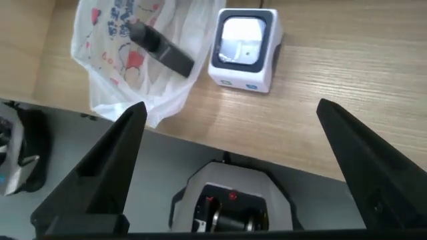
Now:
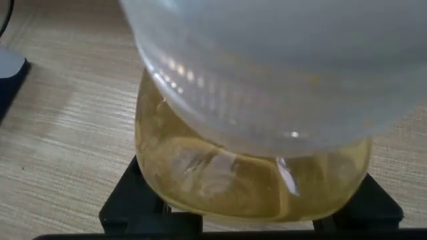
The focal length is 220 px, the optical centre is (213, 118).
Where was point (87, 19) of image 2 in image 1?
out of view
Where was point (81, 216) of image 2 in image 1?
hidden
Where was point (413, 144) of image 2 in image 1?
out of view
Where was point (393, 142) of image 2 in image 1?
out of view
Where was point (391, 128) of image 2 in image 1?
out of view
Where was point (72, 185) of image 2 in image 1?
hidden
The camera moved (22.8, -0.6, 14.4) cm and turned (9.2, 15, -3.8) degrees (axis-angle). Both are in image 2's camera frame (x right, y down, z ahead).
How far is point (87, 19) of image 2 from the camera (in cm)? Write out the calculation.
In image 1: out of view, so can't triangulate
Estimated depth ~ 28.2 cm
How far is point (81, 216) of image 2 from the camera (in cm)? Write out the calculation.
In image 1: hidden, so can't triangulate
Estimated depth ~ 20.2 cm
